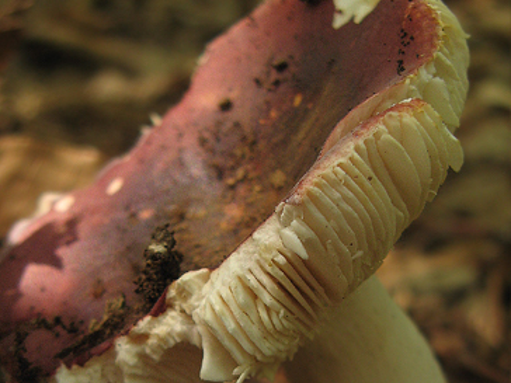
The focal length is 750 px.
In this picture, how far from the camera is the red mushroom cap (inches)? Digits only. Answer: 4.0
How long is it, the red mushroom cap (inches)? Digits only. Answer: 2.9
